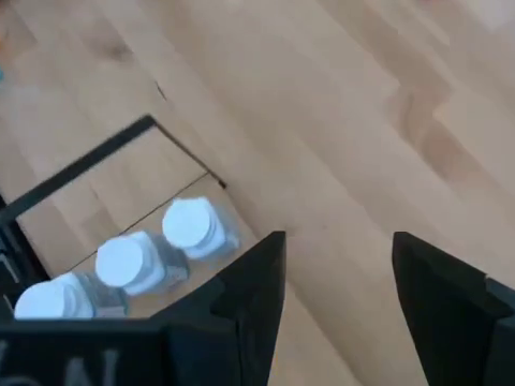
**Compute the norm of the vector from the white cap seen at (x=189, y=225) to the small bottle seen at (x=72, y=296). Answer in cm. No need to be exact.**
11cm or so.

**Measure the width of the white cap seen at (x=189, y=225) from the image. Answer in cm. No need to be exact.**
Looks like 4cm.

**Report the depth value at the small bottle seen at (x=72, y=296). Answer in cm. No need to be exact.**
I'd say 28cm.

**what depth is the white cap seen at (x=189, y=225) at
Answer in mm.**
Around 280mm.

